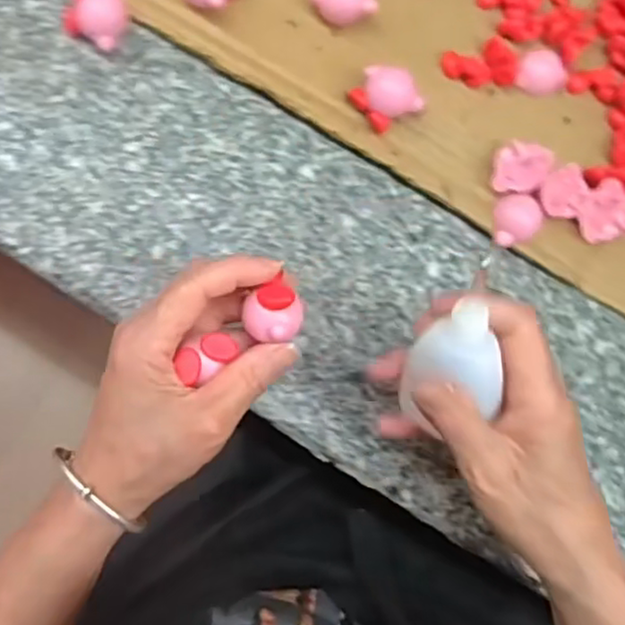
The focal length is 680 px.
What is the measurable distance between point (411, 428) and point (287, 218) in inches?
5.49

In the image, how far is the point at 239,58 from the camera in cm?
39.4

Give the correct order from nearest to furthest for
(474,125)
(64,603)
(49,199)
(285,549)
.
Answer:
1. (64,603)
2. (49,199)
3. (474,125)
4. (285,549)

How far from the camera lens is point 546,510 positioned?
322 millimetres

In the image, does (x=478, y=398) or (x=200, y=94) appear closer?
(x=478, y=398)

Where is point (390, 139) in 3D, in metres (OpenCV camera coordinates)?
(0.045, -0.105, 0.414)

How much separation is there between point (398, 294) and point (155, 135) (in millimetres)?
173

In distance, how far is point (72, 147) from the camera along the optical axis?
0.375 meters

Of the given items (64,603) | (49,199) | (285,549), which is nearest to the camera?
(64,603)

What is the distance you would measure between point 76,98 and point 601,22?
1.107ft

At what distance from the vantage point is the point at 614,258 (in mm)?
453

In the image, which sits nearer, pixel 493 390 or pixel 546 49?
pixel 493 390

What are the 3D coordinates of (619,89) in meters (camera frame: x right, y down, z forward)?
(0.186, -0.140, 0.448)

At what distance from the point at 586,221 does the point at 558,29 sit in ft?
0.406

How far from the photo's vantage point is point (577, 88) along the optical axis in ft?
1.484

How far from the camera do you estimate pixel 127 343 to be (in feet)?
0.975

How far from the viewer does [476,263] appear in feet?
1.414

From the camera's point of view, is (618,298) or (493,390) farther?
(618,298)

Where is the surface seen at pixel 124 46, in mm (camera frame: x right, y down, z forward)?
(-113, -160, 385)

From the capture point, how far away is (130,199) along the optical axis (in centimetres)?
38.3

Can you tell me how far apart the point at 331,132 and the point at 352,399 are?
158 mm

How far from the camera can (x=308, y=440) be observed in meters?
0.398

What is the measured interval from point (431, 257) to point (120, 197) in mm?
190
